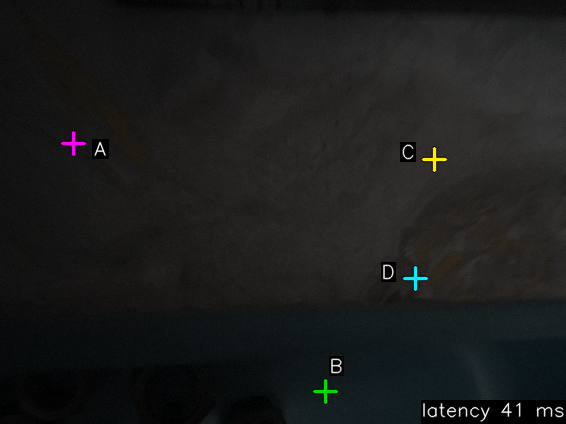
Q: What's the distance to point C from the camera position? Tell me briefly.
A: 13.8 cm or so.
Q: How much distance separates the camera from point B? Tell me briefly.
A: Estimated at 12.5 cm.
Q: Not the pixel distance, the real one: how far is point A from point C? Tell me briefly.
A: approx 10.5 cm
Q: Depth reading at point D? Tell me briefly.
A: Roughly 13.7 cm.
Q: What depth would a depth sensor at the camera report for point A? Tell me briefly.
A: Depth: 11.2 cm.
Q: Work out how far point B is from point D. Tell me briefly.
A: roughly 4.3 cm
